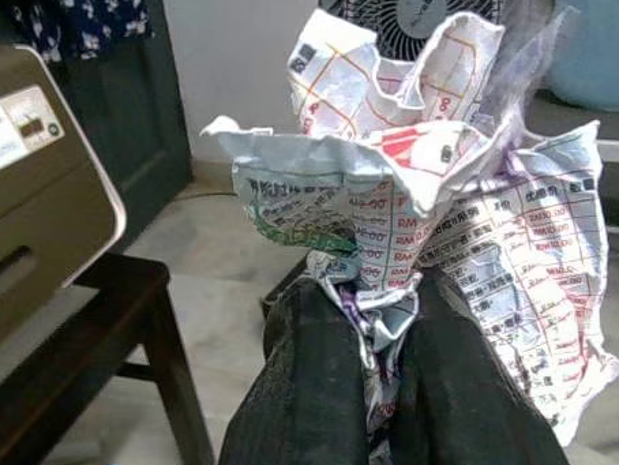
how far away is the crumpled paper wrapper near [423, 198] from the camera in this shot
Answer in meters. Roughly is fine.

0.07 meters

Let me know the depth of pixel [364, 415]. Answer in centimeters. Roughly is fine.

6 centimeters

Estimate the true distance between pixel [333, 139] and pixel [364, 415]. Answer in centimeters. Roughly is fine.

3 centimeters

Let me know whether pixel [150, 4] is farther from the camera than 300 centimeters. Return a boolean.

false

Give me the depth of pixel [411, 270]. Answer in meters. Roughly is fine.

0.08 meters

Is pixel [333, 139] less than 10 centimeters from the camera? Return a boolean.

true

